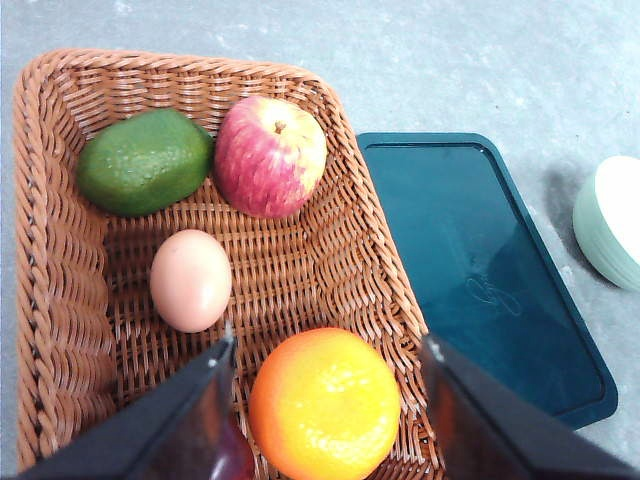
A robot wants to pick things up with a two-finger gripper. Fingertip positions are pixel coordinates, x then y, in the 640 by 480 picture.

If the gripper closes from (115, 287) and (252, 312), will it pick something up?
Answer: Yes

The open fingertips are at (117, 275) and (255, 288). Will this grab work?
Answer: Yes

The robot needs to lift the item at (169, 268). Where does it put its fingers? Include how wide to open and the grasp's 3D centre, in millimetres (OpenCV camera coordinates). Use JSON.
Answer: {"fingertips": [[129, 292], [243, 289]], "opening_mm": 65, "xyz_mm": [-86, 31, 271]}

